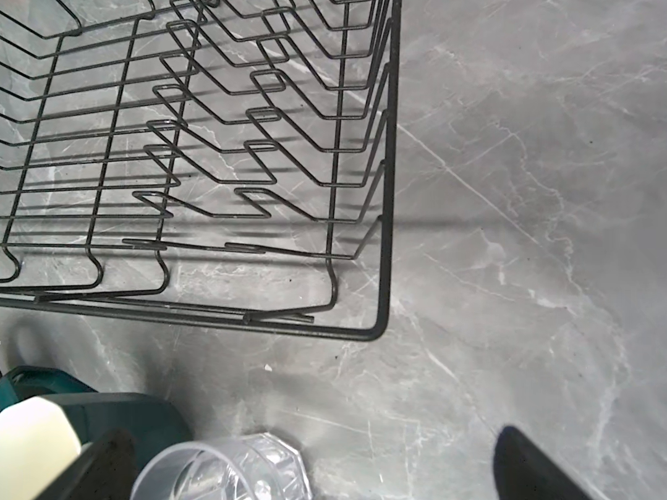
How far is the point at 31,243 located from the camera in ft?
1.33

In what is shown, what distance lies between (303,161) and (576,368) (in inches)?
8.75

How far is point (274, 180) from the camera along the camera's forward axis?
13.12 inches

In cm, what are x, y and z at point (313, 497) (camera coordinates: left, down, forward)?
(1.5, 15.0, 28.6)

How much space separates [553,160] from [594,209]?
0.04m

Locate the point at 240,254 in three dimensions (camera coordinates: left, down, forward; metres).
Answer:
(0.076, 0.002, 0.336)

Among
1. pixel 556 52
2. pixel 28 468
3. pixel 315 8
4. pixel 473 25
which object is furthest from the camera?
pixel 315 8

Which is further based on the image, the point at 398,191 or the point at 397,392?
the point at 398,191

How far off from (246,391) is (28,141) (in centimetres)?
37.6

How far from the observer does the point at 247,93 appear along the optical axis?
0.36 m

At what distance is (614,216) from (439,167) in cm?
10.9

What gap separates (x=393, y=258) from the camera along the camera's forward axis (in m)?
0.30

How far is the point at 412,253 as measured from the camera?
0.980 ft

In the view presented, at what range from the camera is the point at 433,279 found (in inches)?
11.47

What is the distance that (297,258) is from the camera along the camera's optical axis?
0.32m

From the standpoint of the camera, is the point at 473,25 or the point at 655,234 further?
the point at 473,25

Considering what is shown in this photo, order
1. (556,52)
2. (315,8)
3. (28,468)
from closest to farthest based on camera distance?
(28,468) → (556,52) → (315,8)

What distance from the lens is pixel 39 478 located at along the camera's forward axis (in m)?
0.25

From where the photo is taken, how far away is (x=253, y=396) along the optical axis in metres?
0.31

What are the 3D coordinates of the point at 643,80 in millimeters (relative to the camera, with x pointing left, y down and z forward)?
(-202, -106, 278)

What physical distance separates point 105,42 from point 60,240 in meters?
0.22

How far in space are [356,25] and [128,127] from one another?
24.0cm

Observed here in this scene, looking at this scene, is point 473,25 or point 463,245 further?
point 473,25
